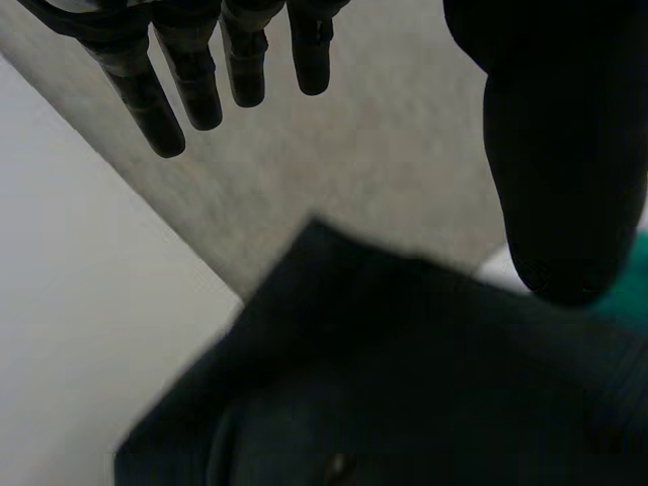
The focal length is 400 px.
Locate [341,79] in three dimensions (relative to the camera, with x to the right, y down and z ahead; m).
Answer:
(0.021, -0.212, 0.502)

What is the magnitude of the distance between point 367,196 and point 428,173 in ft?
0.288

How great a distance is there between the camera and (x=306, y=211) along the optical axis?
0.536 m

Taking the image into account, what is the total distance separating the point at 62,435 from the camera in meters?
0.426

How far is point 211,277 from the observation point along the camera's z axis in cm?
52.9

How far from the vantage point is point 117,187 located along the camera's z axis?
50.4 centimetres

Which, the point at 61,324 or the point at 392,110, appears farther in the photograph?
the point at 392,110

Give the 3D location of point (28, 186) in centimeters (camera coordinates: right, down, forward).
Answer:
(-33.1, -6.7, 44.0)

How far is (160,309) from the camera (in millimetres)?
496

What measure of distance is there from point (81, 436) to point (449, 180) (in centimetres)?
53.6

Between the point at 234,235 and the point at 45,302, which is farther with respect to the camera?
the point at 234,235

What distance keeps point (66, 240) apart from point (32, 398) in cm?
17.1

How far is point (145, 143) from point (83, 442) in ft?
1.183

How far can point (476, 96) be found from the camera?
0.513 meters

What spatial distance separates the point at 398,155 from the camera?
524mm

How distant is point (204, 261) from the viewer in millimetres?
535

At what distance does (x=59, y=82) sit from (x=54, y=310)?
0.285m

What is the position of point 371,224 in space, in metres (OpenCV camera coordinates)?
(0.063, -0.030, 0.543)

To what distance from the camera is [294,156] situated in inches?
20.51

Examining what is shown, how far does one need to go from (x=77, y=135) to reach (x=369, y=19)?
1.292 feet
